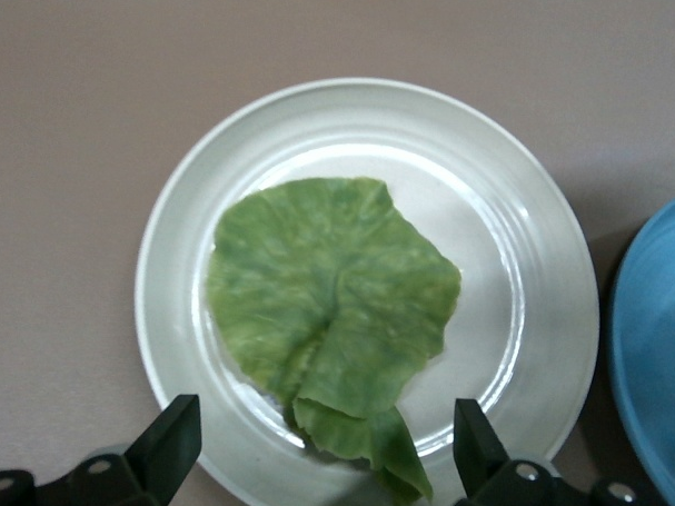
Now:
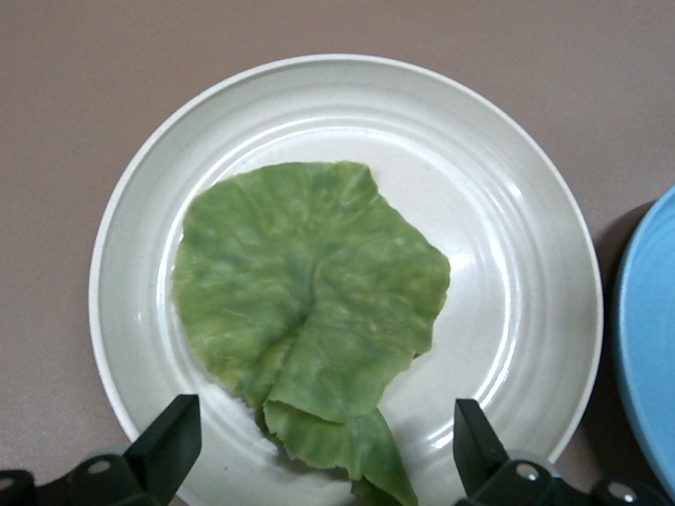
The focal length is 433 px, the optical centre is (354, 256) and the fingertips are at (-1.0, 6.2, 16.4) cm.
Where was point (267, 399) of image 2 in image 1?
[296, 396]
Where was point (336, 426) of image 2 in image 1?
[359, 421]
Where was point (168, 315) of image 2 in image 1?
[202, 319]
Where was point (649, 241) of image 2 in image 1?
[643, 254]
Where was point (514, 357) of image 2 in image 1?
[518, 360]
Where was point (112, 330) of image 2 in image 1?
[156, 333]
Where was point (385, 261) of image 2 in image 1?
[401, 271]
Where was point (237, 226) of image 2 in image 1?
[265, 237]
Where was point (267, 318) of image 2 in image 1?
[294, 323]
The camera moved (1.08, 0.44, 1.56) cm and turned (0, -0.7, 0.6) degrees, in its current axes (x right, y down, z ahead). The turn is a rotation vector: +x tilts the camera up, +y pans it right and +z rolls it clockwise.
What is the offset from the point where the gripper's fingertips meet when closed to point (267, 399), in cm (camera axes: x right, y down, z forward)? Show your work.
Same point in image 1: (296, 396)
Lens distortion: small
With the camera's turn undone = (296, 396) rotated by (0, 0.7, -0.6) degrees = (303, 396)
Shift in x = 303 − 267 = 36 px
Pixels from centre = 303 − 354 = -51 px
Depth = (focal length × move right − pixels from centre × move ahead) ÷ shift = (433 × 1.08 − (-51) × 1.56) ÷ 36 = (467.64 − (-79.56)) ÷ 36 = 547.2 ÷ 36 = 15.2 cm
Right of the camera = (x − centre x) × depth ÷ focal length = (267 − 354) × 15.2 ÷ 433 = -3.1 cm
Down from the camera = (y − centre y) × depth ÷ focal length = (399 − 256) × 15.2 ÷ 433 = 5.0 cm
Offset = (right, down, depth) − fingertips = (-3.1, 5.0, 15.2) − (-1.0, 6.2, 16.4) = (-2.1, -1.2, -1.2) cm
Would the fingertips close on that exact spot? maybe
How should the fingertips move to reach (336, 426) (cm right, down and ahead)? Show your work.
Same point in image 1: (359, 421)
Lens distortion: small
With the camera's turn undone = (359, 421) rotated by (0, 0.7, -0.6) degrees = (366, 421)
Shift in x = 366 − 336 = 30 px
Pixels from centre = 366 − 354 = 12 px
Depth = (focal length × move right − pixels from centre × move ahead) ÷ shift = (433 × 1.08 − 12 × 1.56) ÷ 30 = (467.64 − 18.72) ÷ 30 = 448.92 ÷ 30 = 15.0 cm
Right of the camera = (x − centre x) × depth ÷ focal length = (336 − 354) × 15.0 ÷ 433 = -0.6 cm
Down from the camera = (y − centre y) × depth ÷ focal length = (426 − 256) × 15.0 ÷ 433 = 5.9 cm
Offset = (right, down, depth) − fingertips = (-0.6, 5.9, 15.0) − (-1.0, 6.2, 16.4) = (0.4, -0.3, -1.4) cm
Would the fingertips close on that exact spot? yes
